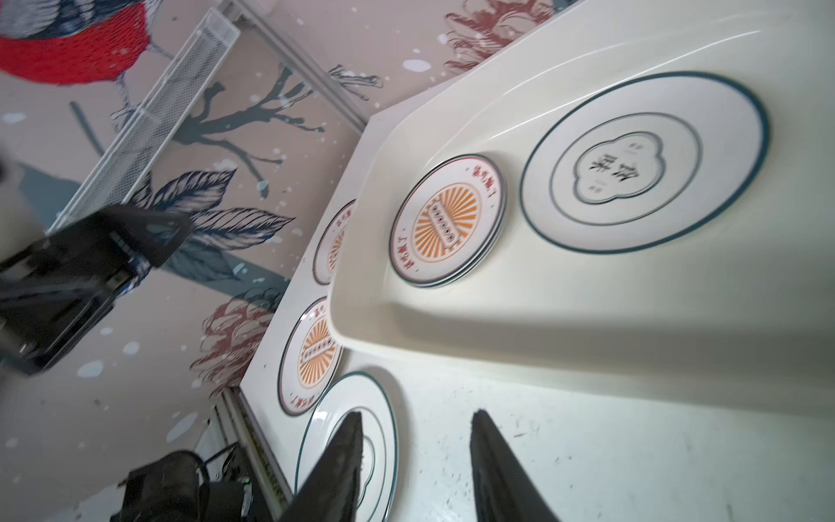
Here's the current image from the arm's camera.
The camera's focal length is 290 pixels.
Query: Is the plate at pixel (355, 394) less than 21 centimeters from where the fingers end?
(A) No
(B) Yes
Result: A
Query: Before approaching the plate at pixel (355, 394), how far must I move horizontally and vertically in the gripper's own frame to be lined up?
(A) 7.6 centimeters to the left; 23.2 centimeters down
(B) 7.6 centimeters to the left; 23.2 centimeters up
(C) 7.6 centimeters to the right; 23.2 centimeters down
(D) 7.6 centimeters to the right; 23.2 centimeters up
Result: A
